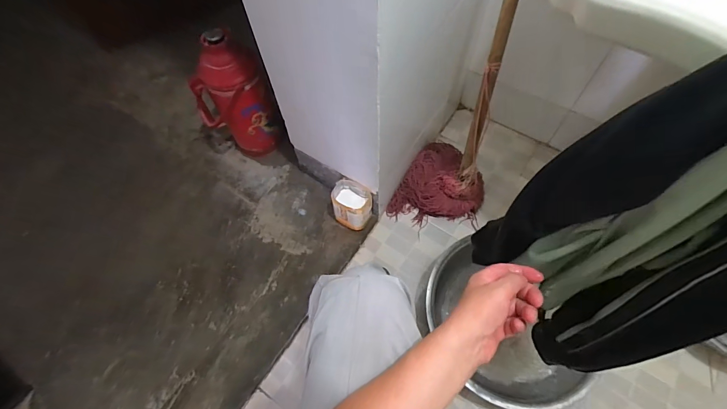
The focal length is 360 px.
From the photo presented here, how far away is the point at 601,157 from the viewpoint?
1.176 ft

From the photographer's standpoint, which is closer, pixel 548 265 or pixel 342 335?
pixel 342 335

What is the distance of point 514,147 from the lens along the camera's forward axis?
1134mm

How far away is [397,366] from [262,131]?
84.2cm

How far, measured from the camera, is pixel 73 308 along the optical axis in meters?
0.980

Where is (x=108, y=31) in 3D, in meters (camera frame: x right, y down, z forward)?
(-0.878, -0.596, 1.226)

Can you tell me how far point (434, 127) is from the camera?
1.093m

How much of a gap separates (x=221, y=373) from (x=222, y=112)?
0.665 metres

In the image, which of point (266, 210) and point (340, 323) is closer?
point (340, 323)

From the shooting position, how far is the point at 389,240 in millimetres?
1007

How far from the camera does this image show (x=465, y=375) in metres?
0.375

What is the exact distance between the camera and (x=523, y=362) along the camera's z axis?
829mm

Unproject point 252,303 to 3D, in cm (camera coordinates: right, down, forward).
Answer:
(-29.0, 25.9, 92.7)

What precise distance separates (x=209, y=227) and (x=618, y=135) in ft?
3.198

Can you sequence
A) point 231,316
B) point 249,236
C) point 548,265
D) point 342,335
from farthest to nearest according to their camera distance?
point 249,236 → point 231,316 → point 548,265 → point 342,335

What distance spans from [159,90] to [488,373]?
131.1cm

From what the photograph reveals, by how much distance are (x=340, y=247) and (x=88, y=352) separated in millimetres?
675

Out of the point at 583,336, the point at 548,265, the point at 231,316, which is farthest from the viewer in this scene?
the point at 231,316

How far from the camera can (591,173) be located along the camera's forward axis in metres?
0.369

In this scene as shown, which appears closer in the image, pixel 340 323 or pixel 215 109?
pixel 340 323

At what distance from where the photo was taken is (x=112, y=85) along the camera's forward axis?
1.171 meters

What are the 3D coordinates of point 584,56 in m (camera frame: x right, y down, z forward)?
(0.571, -0.384, 0.918)

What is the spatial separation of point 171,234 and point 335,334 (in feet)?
2.579
